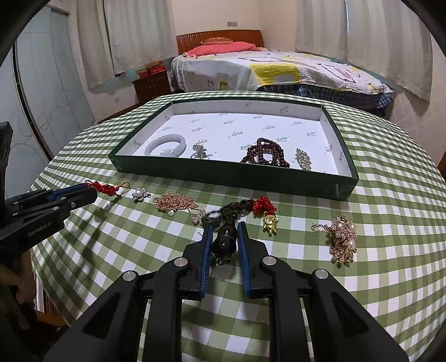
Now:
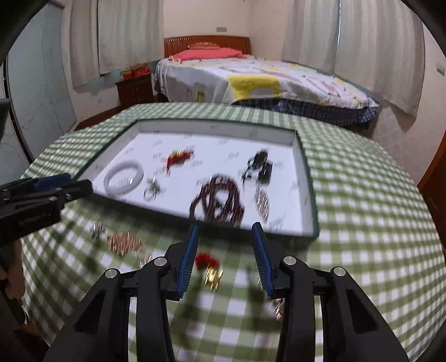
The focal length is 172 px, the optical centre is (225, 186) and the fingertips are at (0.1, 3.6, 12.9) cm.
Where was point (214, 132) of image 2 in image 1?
[246, 111]
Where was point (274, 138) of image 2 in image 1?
[303, 114]
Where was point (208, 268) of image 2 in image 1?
[265, 215]
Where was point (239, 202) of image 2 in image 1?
[283, 159]
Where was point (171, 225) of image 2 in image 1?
[224, 183]
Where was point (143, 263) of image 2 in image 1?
[197, 218]
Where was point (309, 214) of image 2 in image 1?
[346, 166]
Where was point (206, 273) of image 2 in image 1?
[263, 220]
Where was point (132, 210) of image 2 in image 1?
[180, 172]
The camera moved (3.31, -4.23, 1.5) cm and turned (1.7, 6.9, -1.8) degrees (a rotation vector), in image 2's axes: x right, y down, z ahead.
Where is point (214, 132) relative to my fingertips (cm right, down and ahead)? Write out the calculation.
Match in image 1: (246, 111)
Lens distortion: too large to triangulate
Depth ≈ 31.1 cm
Right of the camera ≈ -2.1 cm
Down from the camera ≈ -10.1 cm
From the fingertips = (right, down, depth) − fingertips = (-2.1, -10.1, 31.1) − (0.1, 3.6, 12.9) = (-2.2, -13.7, 18.2) cm
Between the fingers? no
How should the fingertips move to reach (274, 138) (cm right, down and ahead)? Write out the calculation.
Match in image 1: (303, 114)
Lens distortion: too large to triangulate
Depth ≈ 29.2 cm
Right of the camera ≈ 9.0 cm
Down from the camera ≈ -8.6 cm
From the fingertips = (right, down, depth) − fingertips = (9.0, -8.6, 29.2) − (0.1, 3.6, 12.9) = (8.9, -12.2, 16.3) cm
Between the fingers? no
